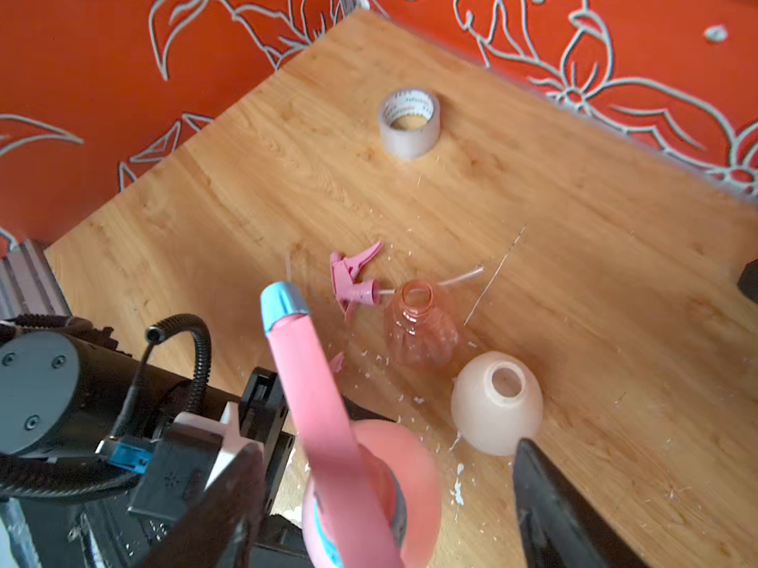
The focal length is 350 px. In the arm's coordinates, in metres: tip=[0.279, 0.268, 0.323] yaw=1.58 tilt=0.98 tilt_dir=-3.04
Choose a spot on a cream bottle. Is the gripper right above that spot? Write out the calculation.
Cream bottle: pixel (497, 402)
Going straight down, the gripper lands at: (433, 466)
Error right in the picture ≈ 0.052 m
Error up in the picture ≈ 0.039 m
Picture right, in the arm's axes = (cos(yaw), sin(yaw)) = (cos(1.58), sin(1.58)) = (-0.009, 1.000)
Picture up, in the arm's axes = (-sin(yaw), cos(yaw)) = (-1.000, -0.009)
Move = error right × picture right + error up × picture up = 0.052 × (-0.009, 1.000) + 0.039 × (-1.000, -0.009) = (-0.039, 0.052) m
Goal = tip + move = (0.279, 0.268) + (-0.039, 0.052) = (0.240, 0.320) m
Distance to move = √((-0.039)² + 0.052²) = 0.065 m
Lined up (within 0.02 m)? 0.065 ≥ 0.02, so no
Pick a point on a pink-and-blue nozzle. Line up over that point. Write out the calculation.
Pink-and-blue nozzle: pixel (317, 398)
Going straight down, the gripper lands at: (433, 466)
Error right in the picture ≈ -0.022 m
Error up in the picture ≈ 0.015 m
Picture right, in the arm's axes = (cos(yaw), sin(yaw)) = (cos(1.58), sin(1.58)) = (-0.009, 1.000)
Picture up, in the arm's axes = (-sin(yaw), cos(yaw)) = (-1.000, -0.009)
Move = error right × picture right + error up × picture up = -0.022 × (-0.009, 1.000) + 0.015 × (-1.000, -0.009) = (-0.015, -0.022) m
Goal = tip + move = (0.279, 0.268) + (-0.015, -0.022) = (0.264, 0.246) m
Distance to move = √((-0.015)² + (-0.022)²) = 0.027 m
Lined up to begin with (within 0.02 m)? 0.027 ≥ 0.02, so no
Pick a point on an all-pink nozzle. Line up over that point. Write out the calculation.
All-pink nozzle: pixel (352, 281)
Going straight down, the gripper lands at: (433, 466)
Error right in the picture ≈ -0.091 m
Error up in the picture ≈ 0.192 m
Picture right, in the arm's axes = (cos(yaw), sin(yaw)) = (cos(1.58), sin(1.58)) = (-0.009, 1.000)
Picture up, in the arm's axes = (-sin(yaw), cos(yaw)) = (-1.000, -0.009)
Move = error right × picture right + error up × picture up = -0.091 × (-0.009, 1.000) + 0.192 × (-1.000, -0.009) = (-0.191, -0.093) m
Goal = tip + move = (0.279, 0.268) + (-0.191, -0.093) = (0.088, 0.175) m
Distance to move = √((-0.191)² + (-0.093)²) = 0.212 m
Lined up to begin with (within 0.02 m)? 0.212 ≥ 0.02, so no
